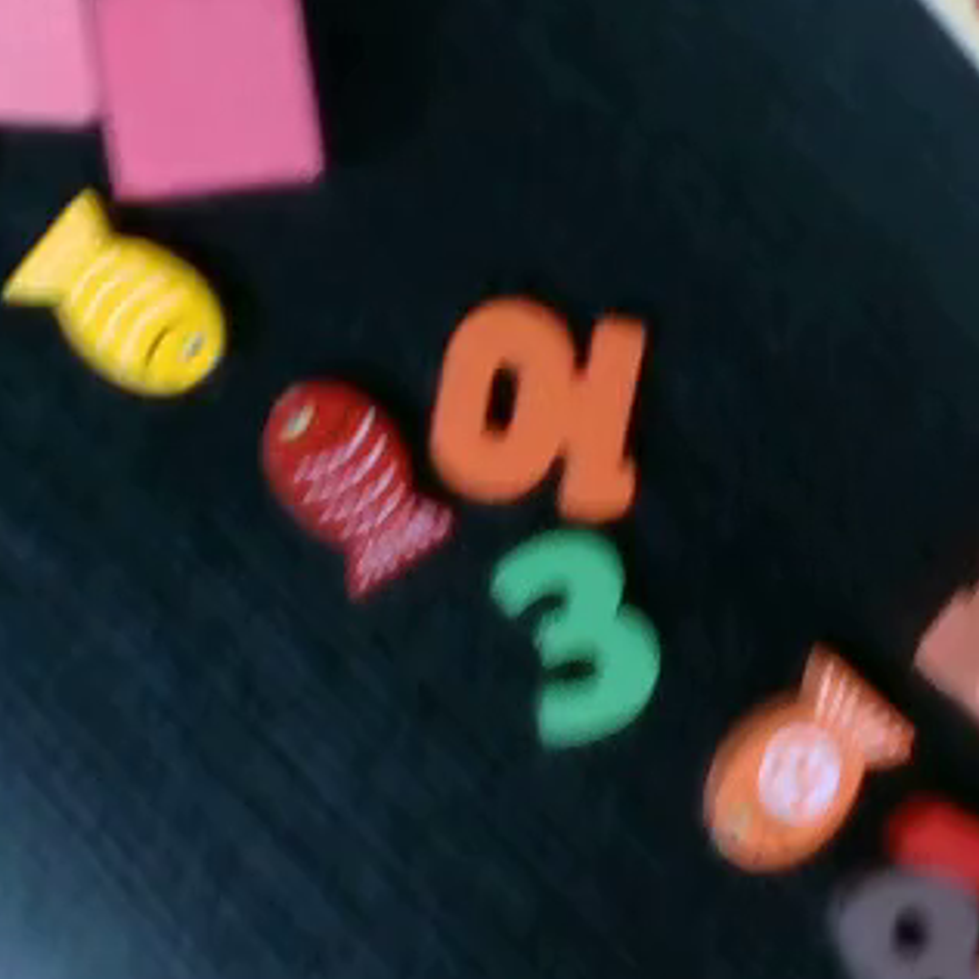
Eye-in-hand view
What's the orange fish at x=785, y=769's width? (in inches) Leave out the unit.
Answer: 1.0
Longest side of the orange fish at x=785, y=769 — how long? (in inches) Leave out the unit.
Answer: 1.8
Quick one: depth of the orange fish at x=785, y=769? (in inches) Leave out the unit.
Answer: 14.6
